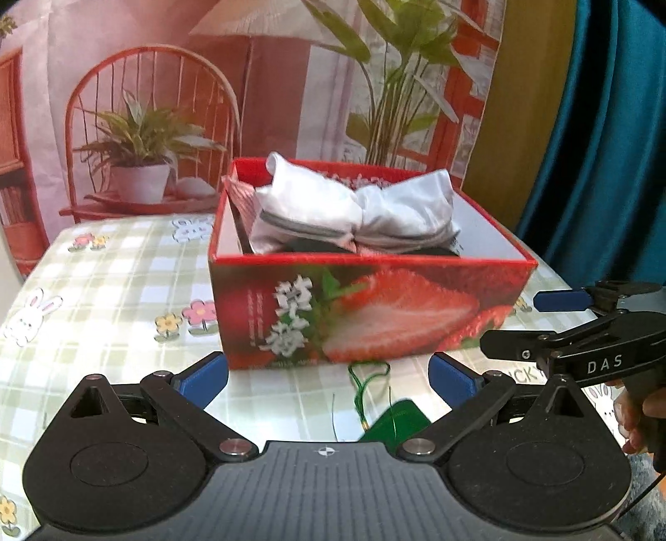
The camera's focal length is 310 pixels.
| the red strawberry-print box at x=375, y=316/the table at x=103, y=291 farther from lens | the table |
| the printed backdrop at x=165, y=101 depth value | 0.444 meters |
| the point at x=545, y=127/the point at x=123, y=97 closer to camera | the point at x=123, y=97 |
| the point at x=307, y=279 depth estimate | 0.216 meters |
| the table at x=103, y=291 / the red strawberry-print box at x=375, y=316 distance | 0.320 meters |
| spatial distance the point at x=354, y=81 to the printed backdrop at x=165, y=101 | 0.347 meters |
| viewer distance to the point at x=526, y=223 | 0.724 meters |
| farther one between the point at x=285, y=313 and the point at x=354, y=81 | the point at x=354, y=81 |
